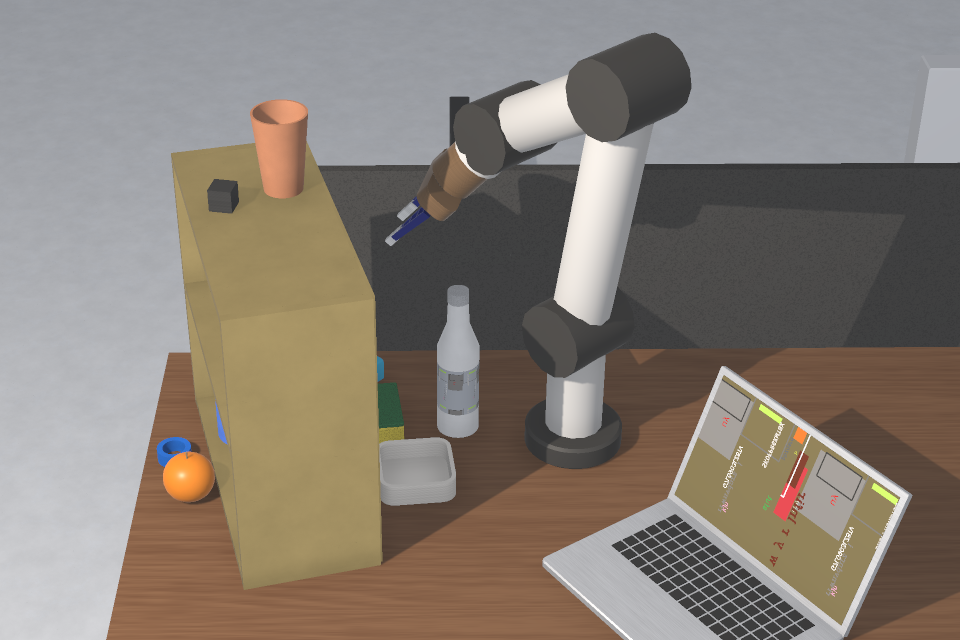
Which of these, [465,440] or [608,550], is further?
[465,440]

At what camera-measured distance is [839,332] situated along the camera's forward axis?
3043mm

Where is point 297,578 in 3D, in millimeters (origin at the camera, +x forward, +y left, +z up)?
(2234, 235, -333)

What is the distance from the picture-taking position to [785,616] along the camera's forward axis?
7.115 feet

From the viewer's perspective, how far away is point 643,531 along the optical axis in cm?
230.3

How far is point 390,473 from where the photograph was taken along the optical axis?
2417 millimetres

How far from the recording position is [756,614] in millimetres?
2172

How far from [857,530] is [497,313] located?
101.0 centimetres

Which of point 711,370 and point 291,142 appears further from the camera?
point 711,370

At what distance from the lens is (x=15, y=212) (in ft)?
14.330

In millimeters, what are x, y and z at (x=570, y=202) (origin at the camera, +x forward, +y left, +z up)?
(2885, -150, 195)

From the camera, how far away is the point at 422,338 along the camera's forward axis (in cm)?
302.6

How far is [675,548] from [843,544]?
0.233 m

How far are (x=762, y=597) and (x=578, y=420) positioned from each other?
37.7 centimetres

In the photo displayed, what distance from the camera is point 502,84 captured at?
16.454ft

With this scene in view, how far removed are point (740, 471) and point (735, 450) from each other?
2.8 cm

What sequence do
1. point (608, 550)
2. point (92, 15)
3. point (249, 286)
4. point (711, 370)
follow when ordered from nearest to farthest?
point (249, 286), point (608, 550), point (711, 370), point (92, 15)
